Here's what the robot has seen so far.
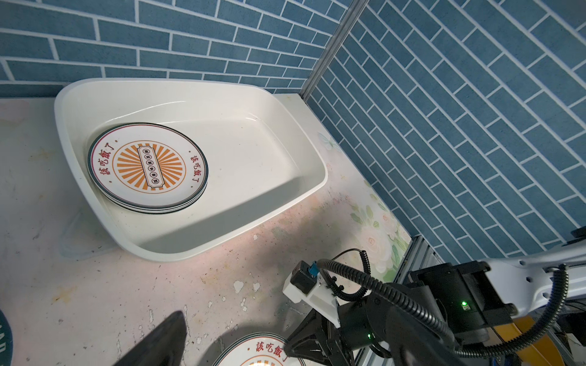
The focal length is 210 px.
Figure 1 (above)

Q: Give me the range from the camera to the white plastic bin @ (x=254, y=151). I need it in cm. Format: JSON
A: {"value_cm": 55.7}
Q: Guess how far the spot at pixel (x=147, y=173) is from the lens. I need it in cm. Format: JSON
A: {"value_cm": 36.5}
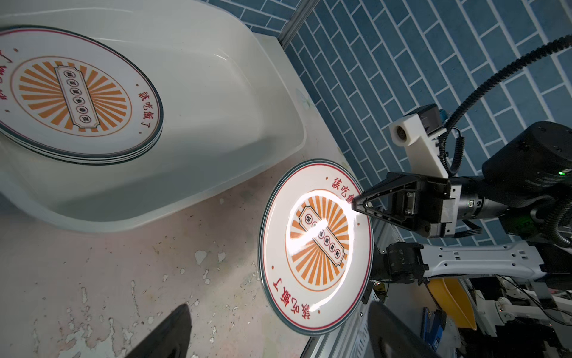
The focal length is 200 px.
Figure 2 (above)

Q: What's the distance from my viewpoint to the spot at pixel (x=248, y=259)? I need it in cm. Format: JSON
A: {"value_cm": 36.7}
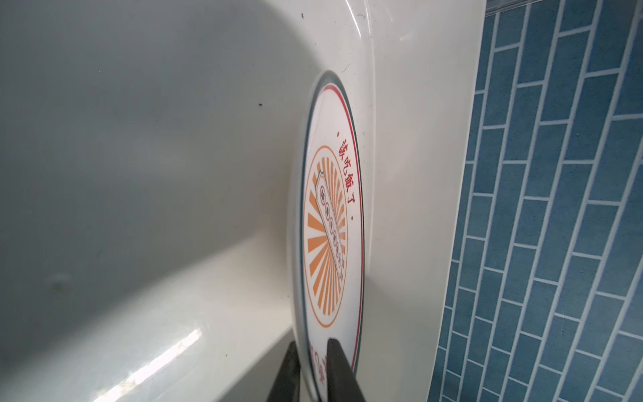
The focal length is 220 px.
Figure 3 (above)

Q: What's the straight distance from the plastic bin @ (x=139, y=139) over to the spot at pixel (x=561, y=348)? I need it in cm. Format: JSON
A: {"value_cm": 74.9}
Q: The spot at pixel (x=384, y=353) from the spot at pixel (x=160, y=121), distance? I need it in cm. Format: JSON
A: {"value_cm": 23.4}
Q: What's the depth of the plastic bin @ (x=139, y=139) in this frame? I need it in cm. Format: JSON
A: {"value_cm": 8.0}
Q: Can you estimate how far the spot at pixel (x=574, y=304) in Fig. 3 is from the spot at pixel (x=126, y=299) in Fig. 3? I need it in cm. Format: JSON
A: {"value_cm": 69.1}
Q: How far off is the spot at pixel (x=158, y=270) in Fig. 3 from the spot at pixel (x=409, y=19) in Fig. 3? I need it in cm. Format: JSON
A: {"value_cm": 21.3}
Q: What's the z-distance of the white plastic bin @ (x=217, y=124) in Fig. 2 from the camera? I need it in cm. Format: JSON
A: {"value_cm": 42.0}
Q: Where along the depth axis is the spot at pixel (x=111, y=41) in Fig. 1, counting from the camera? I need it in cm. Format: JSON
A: {"value_cm": 38.3}
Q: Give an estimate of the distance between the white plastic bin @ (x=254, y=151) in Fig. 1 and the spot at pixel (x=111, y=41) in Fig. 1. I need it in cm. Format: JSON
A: {"value_cm": 33.2}
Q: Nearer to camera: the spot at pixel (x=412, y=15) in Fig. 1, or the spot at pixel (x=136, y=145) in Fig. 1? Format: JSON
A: {"value": "spot at pixel (x=136, y=145) in Fig. 1"}
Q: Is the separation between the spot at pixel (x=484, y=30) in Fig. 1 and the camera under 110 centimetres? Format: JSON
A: {"value": true}
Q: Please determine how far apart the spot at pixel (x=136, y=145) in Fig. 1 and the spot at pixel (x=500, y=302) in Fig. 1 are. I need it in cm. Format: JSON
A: {"value_cm": 57.1}
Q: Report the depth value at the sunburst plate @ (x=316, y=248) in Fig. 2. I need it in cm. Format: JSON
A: {"value_cm": 22.8}
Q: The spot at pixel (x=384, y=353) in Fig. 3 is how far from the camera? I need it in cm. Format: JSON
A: {"value_cm": 21.2}
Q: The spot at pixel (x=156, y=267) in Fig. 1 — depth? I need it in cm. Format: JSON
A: {"value_cm": 32.7}
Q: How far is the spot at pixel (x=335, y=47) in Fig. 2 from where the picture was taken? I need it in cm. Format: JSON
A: {"value_cm": 70.9}
